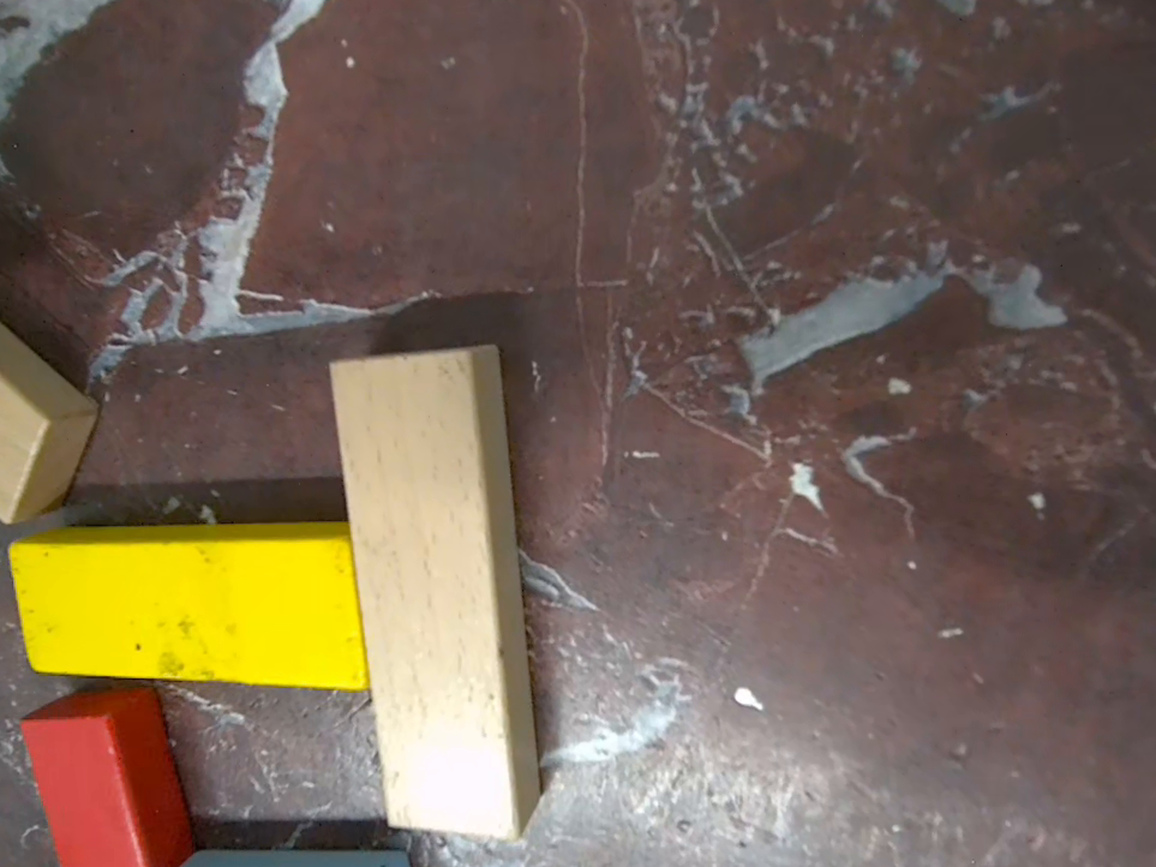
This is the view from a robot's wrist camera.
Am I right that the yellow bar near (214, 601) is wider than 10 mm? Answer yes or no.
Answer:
yes
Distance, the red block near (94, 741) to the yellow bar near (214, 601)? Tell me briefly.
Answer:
Around 52 mm.
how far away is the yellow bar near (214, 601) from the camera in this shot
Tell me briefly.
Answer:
Maybe 171 mm.
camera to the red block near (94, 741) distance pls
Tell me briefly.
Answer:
That's 189 mm.
